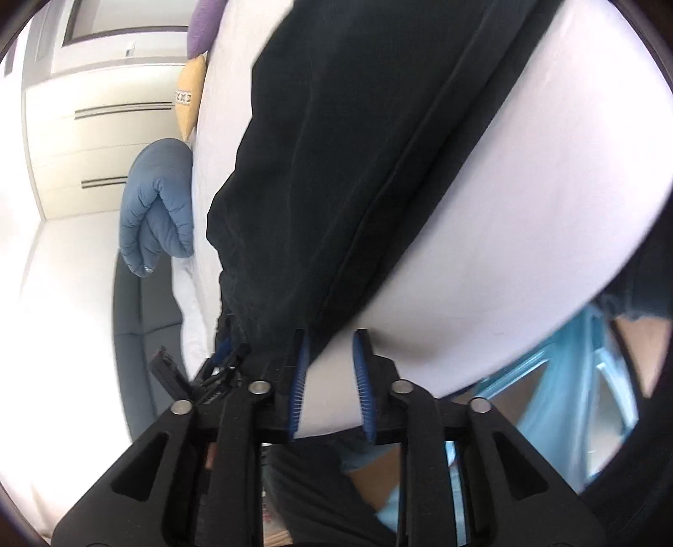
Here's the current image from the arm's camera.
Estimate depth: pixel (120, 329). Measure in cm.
The camera is 151.2 centimetres from pixel (120, 329).
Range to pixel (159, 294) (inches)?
Close to 69.5 inches.
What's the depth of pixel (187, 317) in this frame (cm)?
Looks like 141.3 centimetres.
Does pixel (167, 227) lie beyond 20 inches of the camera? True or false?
true
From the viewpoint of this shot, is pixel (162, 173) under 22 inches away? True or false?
false
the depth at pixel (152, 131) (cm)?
I'd say 197.9 centimetres.
